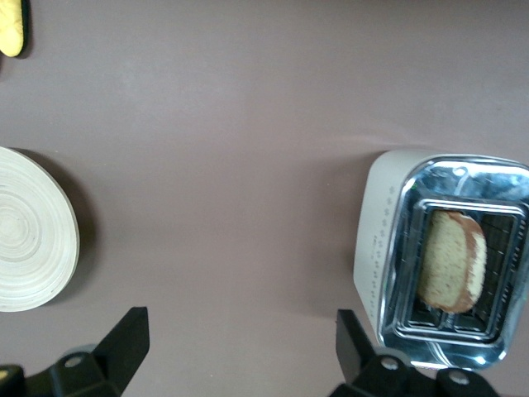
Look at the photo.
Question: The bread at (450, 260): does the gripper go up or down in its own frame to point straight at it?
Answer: Down.

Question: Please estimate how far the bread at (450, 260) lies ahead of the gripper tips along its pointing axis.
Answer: Approximately 15.6cm.

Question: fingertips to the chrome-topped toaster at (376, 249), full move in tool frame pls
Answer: Right: 14.9cm, down: 2.9cm, forward: 23.0cm.

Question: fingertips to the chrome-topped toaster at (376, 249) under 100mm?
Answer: No.

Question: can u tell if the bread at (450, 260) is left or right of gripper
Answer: Right.

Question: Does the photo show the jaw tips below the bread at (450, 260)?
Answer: Yes.

